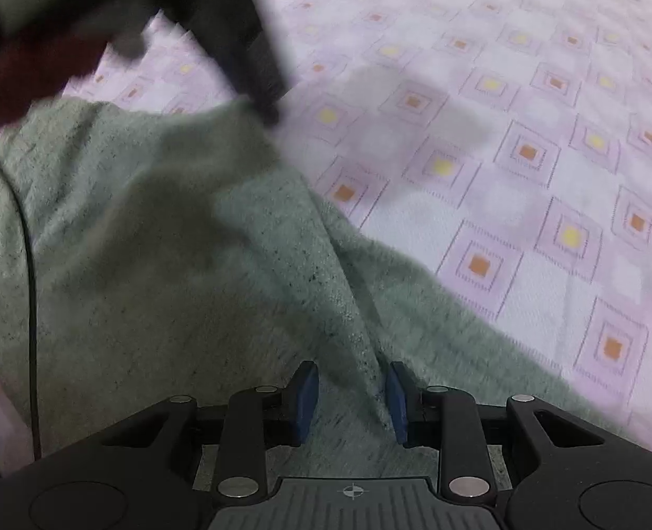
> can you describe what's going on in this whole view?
a grayish-green cloth lies rumpled over a pale pinkish-white surface with a pattern of diamonds and small orange and yellow squares. a black gripper with two open jaws reaches in from the bottom, and another dark, blurry device is at the top left near a raised part of the cloth. a thin black cord hangs along the left side.
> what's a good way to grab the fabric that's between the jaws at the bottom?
pinch a raised fold and lift slowly
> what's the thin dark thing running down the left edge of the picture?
it looks like a thin black cable or cord.
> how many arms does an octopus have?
eight
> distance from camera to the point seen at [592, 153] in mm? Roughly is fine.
205
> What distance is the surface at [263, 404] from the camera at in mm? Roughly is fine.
90
